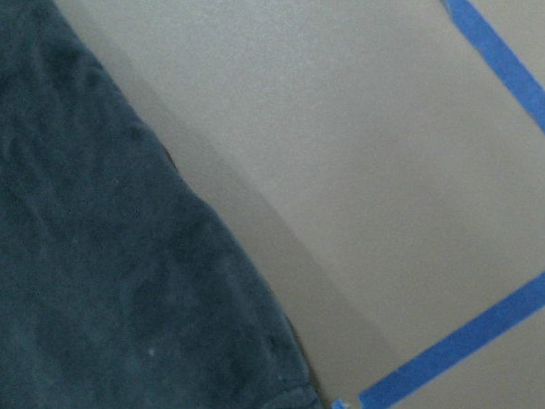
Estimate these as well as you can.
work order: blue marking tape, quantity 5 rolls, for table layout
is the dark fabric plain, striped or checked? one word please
plain
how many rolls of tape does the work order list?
5 rolls
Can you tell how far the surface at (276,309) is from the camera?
around 6.2 inches
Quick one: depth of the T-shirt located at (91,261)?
around 6.8 inches
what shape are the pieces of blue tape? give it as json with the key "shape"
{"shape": "long straight strips"}
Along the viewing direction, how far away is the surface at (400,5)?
around 6.7 inches
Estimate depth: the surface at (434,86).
around 6.6 inches
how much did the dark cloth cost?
can't tell from the photo
